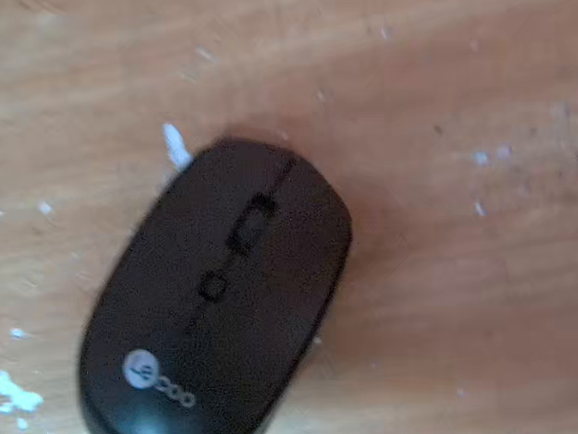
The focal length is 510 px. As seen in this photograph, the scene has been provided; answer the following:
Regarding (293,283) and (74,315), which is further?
(74,315)

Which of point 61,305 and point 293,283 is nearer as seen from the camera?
point 293,283

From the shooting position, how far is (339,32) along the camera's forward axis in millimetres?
170

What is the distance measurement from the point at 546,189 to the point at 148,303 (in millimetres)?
121

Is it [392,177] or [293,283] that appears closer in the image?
[293,283]

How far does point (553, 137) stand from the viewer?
160 mm

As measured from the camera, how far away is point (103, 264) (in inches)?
6.60

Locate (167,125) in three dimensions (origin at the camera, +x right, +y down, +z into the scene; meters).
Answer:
(-0.041, -0.028, 0.172)

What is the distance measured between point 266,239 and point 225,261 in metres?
0.013

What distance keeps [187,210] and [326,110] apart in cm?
5.5

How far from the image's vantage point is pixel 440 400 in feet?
0.501

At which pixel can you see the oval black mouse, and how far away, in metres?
(213, 308), 0.131 metres

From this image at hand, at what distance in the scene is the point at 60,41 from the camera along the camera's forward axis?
7.05 inches

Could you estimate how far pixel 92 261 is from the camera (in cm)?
16.8

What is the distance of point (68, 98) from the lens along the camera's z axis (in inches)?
6.94

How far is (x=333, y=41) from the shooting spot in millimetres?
170

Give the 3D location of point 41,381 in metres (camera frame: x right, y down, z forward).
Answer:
(-0.083, 0.052, 0.164)

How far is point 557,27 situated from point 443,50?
34mm
